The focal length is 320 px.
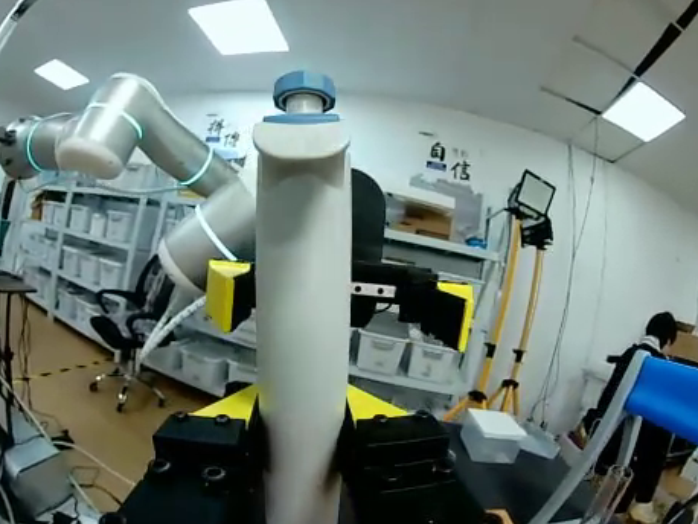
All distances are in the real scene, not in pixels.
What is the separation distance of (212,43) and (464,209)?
7.794 feet

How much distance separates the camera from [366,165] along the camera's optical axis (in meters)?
2.47

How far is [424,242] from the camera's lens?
72.66 inches

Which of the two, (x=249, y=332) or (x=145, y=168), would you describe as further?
(x=145, y=168)

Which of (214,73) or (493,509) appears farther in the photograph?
(214,73)

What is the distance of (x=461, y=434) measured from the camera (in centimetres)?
59.4

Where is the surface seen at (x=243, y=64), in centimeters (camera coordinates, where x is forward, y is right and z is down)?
(225.8, -83.8, -169.7)

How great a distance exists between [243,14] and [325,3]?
1.858 feet

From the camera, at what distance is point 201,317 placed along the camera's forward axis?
195.2cm

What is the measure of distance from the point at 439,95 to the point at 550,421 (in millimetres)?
2851

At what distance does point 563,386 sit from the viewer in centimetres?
212.8

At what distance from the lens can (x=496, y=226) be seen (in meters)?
2.29

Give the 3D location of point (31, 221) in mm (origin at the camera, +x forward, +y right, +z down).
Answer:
(2381, -3718, -533)

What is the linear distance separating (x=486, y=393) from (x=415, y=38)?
256.4 centimetres

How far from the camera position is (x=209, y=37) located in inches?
71.53

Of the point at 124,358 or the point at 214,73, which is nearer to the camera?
the point at 124,358

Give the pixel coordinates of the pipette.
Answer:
[300, 296]

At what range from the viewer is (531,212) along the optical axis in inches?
65.56
